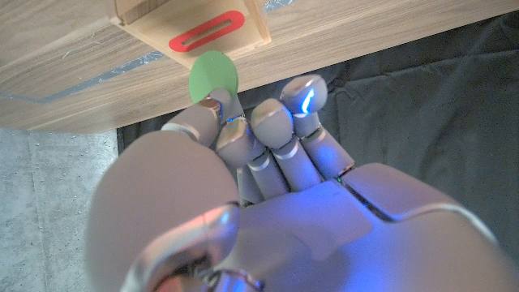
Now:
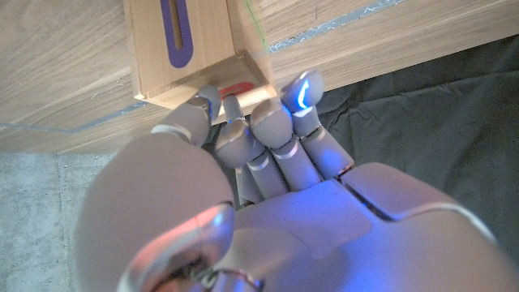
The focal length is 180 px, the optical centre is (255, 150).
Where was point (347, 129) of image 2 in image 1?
[333, 108]
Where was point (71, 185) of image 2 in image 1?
[45, 165]
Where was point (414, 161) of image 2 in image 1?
[395, 139]
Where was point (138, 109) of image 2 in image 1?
[117, 76]
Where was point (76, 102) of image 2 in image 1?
[45, 62]
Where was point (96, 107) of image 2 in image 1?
[69, 70]
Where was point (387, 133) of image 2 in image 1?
[371, 112]
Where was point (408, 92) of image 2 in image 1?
[392, 73]
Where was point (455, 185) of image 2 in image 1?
[431, 163]
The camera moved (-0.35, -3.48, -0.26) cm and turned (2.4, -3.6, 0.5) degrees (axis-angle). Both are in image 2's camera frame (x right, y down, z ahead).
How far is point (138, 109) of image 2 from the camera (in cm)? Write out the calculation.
Same point in image 1: (117, 76)
Lens distortion: small, but non-square pixels can throw off triangulation
Depth ~ 36.0 cm
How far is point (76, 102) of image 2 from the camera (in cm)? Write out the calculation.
Same point in image 1: (45, 62)
Lens distortion: small, but non-square pixels can throw off triangulation
Depth ~ 29.4 cm
